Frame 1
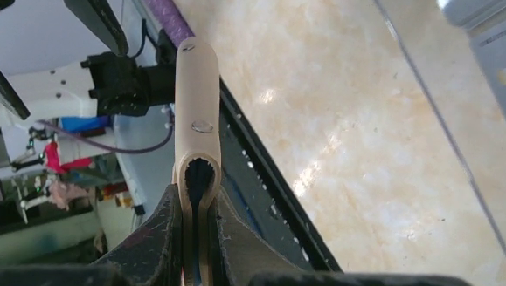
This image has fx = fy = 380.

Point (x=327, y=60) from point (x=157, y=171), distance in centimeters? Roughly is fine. About 55 centimetres.
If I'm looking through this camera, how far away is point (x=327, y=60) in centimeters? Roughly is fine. About 34 centimetres from the camera.
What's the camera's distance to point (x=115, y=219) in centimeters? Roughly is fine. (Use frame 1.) Roughly 506 centimetres.
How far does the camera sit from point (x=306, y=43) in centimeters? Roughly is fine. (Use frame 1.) 36 centimetres from the camera.
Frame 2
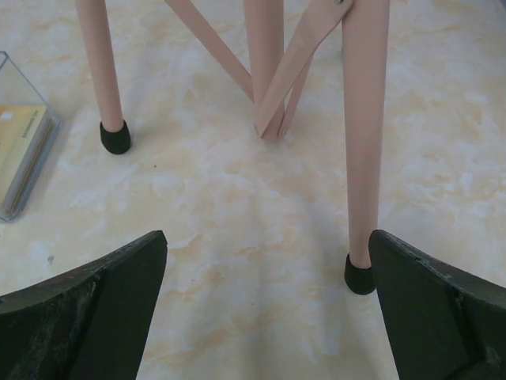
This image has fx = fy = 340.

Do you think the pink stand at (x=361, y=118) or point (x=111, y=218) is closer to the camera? It's the pink stand at (x=361, y=118).
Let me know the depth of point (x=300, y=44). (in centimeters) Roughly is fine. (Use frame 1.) It's roughly 36 centimetres from the lens.
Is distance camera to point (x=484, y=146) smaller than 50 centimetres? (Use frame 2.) yep
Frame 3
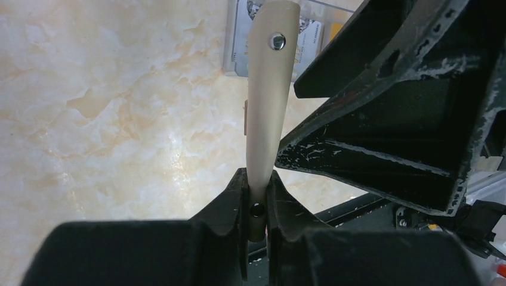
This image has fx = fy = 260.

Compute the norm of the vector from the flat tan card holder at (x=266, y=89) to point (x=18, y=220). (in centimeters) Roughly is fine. Estimated: 34 centimetres.
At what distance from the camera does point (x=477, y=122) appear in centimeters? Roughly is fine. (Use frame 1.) Roughly 25 centimetres.
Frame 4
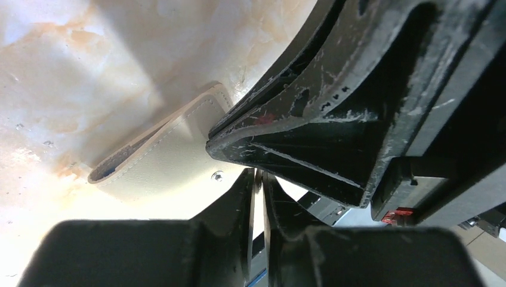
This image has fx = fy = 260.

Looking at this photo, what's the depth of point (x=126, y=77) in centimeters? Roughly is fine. Roughly 11 centimetres from the viewpoint.
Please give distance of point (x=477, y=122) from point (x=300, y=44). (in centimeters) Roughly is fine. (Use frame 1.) Around 17 centimetres, point to point.
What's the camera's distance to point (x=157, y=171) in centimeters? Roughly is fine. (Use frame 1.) About 80 centimetres.
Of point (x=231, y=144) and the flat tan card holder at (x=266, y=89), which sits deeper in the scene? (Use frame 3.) The more distant is point (x=231, y=144).
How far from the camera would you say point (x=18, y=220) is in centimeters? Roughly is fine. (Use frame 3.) I'd say 28 centimetres.
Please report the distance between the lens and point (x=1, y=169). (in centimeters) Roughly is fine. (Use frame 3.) Roughly 27 centimetres from the viewpoint.
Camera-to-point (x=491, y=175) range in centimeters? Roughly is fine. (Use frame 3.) It's 59 centimetres away.
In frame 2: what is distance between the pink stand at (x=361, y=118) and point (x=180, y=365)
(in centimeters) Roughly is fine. That's roughly 16 centimetres.
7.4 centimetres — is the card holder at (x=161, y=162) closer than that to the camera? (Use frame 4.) nope
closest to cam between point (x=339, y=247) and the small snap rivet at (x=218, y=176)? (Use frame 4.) Point (x=339, y=247) is nearer the lens.
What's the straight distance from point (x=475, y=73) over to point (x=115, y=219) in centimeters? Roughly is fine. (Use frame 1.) Roughly 535 centimetres in a straight line.
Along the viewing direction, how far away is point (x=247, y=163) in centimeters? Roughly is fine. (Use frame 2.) Its depth is about 25 centimetres.
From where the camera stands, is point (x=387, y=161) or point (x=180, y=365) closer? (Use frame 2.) Looks like point (x=180, y=365).
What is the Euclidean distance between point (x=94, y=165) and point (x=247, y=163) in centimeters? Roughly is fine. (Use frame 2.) Close to 11 centimetres.
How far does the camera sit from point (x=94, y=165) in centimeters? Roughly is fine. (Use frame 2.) Approximately 26 centimetres.
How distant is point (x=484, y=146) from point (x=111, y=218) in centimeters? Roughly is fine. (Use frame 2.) 27 centimetres or so.
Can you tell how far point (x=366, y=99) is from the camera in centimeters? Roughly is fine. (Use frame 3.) Point (x=366, y=99) sits about 9 centimetres away.
